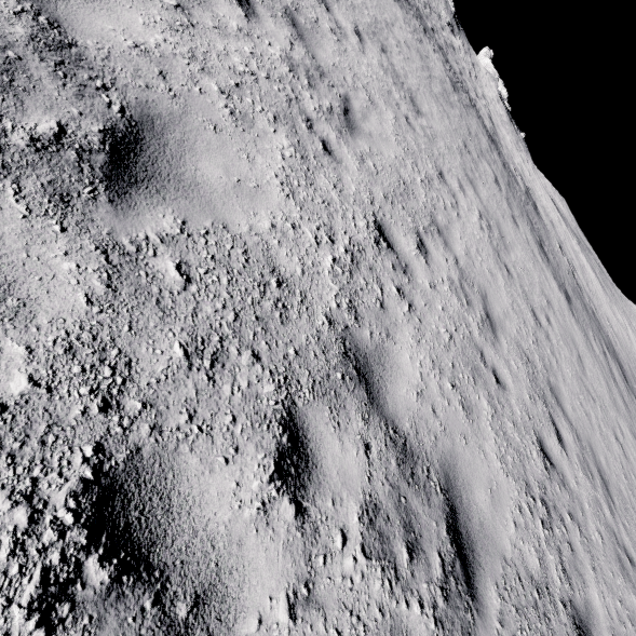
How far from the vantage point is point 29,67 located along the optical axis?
227cm

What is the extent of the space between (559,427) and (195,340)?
6.82 m

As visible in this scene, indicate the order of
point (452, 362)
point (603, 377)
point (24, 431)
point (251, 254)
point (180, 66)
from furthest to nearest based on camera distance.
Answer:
point (603, 377)
point (452, 362)
point (180, 66)
point (251, 254)
point (24, 431)

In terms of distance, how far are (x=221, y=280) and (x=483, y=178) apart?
1071 cm

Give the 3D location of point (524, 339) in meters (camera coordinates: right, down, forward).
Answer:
(4.20, 0.45, 7.01)

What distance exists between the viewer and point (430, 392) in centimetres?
377

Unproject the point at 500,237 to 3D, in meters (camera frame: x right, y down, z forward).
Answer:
(4.81, -2.13, 9.16)

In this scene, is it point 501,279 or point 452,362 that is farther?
point 501,279

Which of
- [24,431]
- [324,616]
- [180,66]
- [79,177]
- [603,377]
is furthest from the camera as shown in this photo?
[603,377]

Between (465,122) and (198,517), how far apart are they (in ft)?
48.4

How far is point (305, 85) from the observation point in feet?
16.5

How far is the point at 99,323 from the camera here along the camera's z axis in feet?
5.98

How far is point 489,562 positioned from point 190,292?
11.8 ft

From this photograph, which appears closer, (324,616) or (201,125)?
(324,616)

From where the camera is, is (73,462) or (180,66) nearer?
(73,462)

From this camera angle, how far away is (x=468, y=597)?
275 cm

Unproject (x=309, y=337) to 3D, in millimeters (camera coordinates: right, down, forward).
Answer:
(-74, 167, 2903)

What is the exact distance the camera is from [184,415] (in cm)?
190

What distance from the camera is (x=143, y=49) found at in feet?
10.2

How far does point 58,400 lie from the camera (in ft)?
5.09

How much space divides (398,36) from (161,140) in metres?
11.3

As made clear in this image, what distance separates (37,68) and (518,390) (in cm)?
670

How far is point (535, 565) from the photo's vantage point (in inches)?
145
